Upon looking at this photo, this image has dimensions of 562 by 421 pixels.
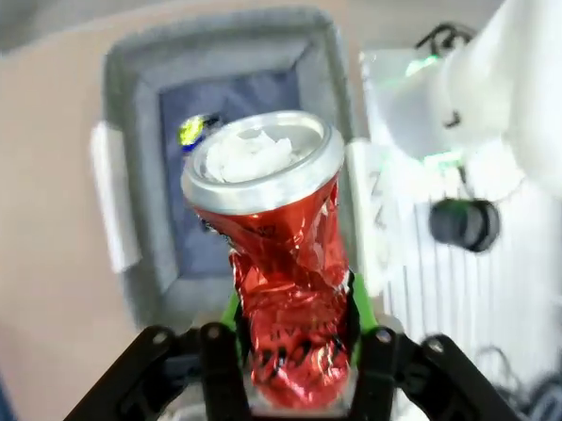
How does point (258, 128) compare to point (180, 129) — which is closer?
point (258, 128)

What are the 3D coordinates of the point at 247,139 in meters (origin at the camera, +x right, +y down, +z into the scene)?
(-0.012, -0.026, 0.124)

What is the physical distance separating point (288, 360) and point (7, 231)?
1.454 ft

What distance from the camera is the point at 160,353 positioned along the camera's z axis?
0.323 feet

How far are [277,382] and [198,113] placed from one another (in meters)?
0.311

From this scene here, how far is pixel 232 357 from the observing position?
0.098 m

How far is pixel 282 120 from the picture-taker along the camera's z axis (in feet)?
0.424

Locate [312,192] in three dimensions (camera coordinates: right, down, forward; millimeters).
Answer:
(10, -6, 104)

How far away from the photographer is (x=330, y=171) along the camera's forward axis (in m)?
0.108

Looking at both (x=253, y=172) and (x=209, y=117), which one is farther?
(x=209, y=117)

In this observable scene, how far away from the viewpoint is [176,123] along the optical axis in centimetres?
36.0

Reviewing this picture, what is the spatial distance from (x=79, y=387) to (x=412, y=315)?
45.0 cm

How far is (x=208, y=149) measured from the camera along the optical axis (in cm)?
12.2

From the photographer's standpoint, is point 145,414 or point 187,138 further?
point 187,138

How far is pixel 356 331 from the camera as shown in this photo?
12.1 cm

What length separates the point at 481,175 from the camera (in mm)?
409

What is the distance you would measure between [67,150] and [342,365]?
1.340 feet

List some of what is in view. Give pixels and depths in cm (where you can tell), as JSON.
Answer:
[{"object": "basket", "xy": [135, 176]}, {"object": "red can", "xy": [288, 291], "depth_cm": 12.3}]
